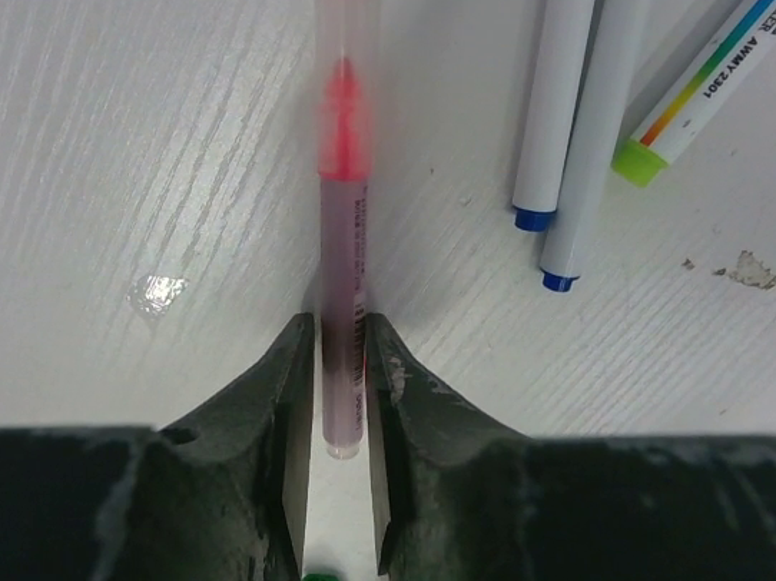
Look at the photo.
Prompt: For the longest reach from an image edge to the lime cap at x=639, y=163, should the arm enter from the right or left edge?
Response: left

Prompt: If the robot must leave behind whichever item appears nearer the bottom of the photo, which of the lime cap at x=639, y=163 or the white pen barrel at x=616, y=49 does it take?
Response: the white pen barrel

